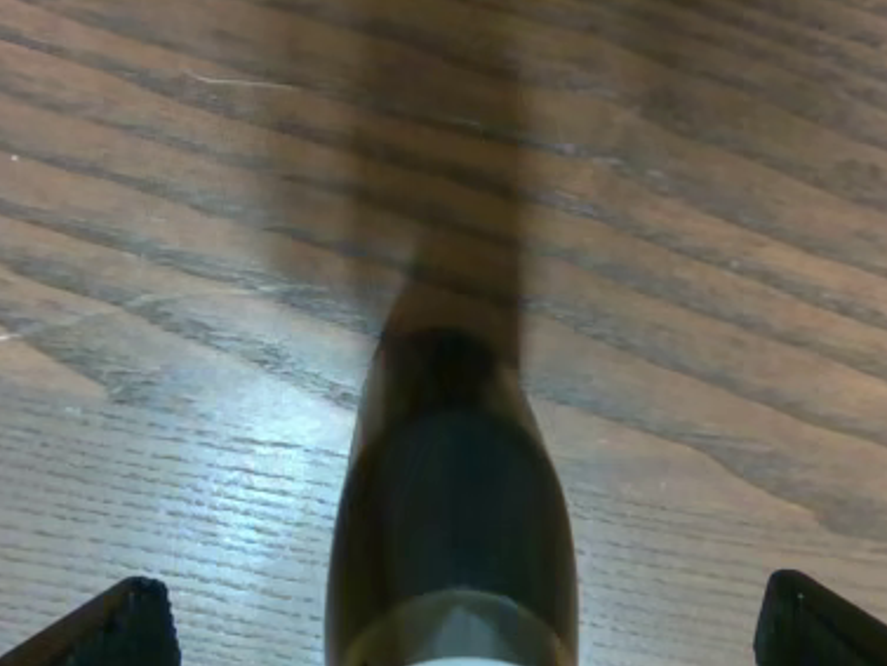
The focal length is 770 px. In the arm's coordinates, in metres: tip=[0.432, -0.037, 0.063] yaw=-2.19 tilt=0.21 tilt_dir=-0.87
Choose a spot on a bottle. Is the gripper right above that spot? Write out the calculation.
Bottle: at (455, 575)
Spot straight below the gripper: (422, 414)
Error right in the image ~ 0.001 m
Error up in the image ~ 0.009 m (measured parallel to the ground, though from here the point appears below the landing spot)
Image right, in the arm's axes = (cos(yaw), sin(yaw)) = (cos(-2.19), sin(-2.19)) = (-0.580, -0.814)
Image up, in the arm's axes = (-sin(yaw), cos(yaw)) = (0.814, -0.580)
Move = error right * image right + error up * image up = 0.001 * (-0.580, -0.814) + 0.009 * (0.814, -0.580) = (0.007, -0.006) m
Goal = tip + move = (0.432, -0.037) + (0.007, -0.006) = (0.439, -0.043) m
Distance to move = sqrt(0.007**2 + (-0.006)**2) = 0.009 m
Lined up (within 0.02 m)? 0.009 < 0.02, so yes
